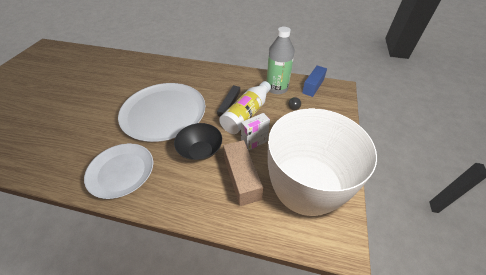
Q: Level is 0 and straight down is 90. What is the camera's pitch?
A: approximately 49 degrees
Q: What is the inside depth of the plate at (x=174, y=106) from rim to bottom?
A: approximately 0.5 inches
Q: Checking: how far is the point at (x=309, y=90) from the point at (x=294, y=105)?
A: approximately 3.5 inches
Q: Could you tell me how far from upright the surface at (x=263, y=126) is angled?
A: approximately 0 degrees
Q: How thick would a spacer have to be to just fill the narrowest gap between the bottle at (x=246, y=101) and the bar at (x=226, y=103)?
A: approximately 0.5 inches
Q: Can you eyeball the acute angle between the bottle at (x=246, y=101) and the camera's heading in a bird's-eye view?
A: approximately 33 degrees
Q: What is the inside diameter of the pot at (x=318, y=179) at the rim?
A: approximately 7.0 inches
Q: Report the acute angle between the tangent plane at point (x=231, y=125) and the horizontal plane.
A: approximately 90 degrees
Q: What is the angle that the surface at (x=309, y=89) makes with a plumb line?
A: approximately 0 degrees
